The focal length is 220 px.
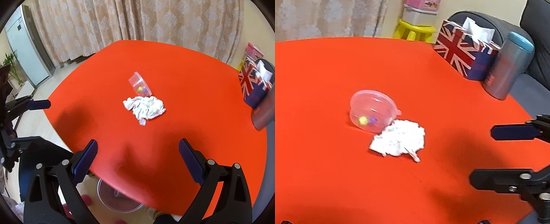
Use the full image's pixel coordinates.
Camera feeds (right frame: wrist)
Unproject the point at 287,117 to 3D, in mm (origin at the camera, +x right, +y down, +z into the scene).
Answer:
(-165, 0, 260)

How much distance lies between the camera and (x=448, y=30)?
21.79 inches

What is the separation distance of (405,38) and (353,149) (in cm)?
152.6

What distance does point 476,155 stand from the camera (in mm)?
311

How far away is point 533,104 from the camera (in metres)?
0.686

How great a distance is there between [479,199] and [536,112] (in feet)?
1.724

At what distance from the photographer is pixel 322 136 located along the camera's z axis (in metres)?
0.252

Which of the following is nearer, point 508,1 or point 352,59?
point 352,59

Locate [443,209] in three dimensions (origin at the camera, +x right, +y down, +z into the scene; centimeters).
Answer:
(3.6, 10.4, 22.2)

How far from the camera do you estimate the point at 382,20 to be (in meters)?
1.382

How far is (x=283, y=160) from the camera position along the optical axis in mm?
207

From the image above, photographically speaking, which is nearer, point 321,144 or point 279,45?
point 321,144

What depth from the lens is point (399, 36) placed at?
165.4cm

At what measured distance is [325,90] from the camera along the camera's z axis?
1.077 ft

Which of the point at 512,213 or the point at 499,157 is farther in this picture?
the point at 499,157

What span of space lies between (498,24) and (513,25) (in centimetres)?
29.8

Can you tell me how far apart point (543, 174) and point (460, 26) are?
1.682 ft
